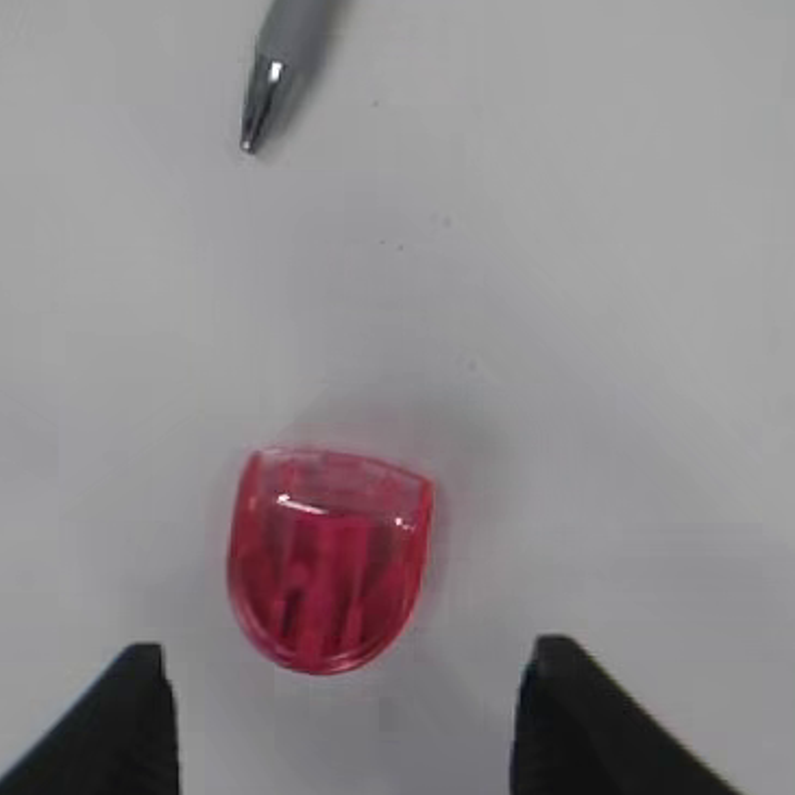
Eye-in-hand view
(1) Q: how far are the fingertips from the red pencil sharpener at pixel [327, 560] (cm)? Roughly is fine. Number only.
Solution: 8
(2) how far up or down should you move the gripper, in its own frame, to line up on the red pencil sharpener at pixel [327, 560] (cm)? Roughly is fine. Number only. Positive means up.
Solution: -3
